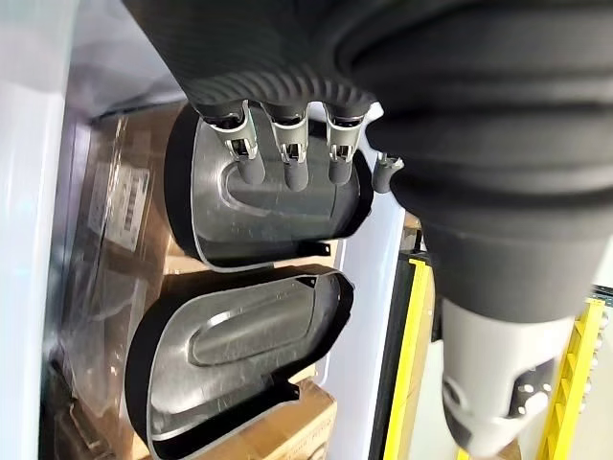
Measured from the camera, the spot at pixel x=381, y=172 is 0.17 metres away.
In this image, the depth of the spot at pixel x=558, y=158 is roughly 0.04 metres.
Along the viewing axis, the spot at pixel x=309, y=273 lies beyond the spot at pixel x=232, y=83 by 0.26 metres.
The range offset of the spot at pixel x=296, y=328 beyond the spot at pixel x=155, y=180 is 0.12 metres.
The range from the camera to the spot at pixel x=144, y=294 is 0.25 metres.
